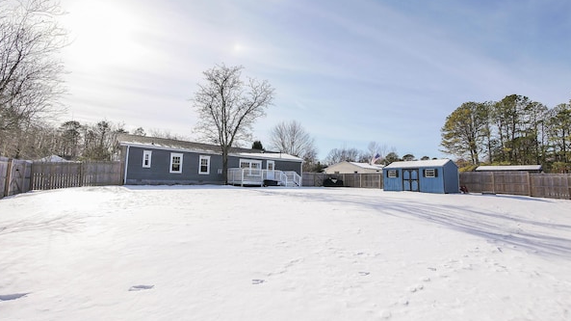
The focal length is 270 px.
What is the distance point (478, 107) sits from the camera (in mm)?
28696

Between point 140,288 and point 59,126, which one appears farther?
point 59,126

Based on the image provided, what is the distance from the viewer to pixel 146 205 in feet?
28.2

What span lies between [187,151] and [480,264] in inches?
771

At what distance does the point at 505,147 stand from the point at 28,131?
36045 millimetres

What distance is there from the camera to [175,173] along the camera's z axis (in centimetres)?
2003

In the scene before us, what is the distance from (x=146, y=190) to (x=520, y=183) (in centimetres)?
2345

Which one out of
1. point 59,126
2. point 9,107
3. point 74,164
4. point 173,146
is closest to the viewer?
point 9,107

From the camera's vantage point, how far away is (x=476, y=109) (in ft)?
94.3

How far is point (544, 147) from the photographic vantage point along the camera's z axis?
88.9 ft

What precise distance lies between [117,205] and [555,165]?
34432 mm

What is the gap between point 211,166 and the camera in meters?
22.1

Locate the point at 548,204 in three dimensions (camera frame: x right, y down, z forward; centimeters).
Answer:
(1288, 217, 1368)

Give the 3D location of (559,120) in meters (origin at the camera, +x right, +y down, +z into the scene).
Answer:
(25.00, -3.70, 25.44)

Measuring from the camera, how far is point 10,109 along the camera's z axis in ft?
23.8

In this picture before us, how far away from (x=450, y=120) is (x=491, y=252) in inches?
1138

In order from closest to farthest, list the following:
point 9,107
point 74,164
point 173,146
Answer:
point 9,107 → point 74,164 → point 173,146

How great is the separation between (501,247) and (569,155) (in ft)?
92.6

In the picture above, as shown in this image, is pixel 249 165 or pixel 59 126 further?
pixel 249 165

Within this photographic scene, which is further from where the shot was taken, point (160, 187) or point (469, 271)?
point (160, 187)

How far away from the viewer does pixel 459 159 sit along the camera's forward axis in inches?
1208

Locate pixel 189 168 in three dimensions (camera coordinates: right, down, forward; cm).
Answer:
(-745, 59, 2078)

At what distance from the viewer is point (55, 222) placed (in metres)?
6.04
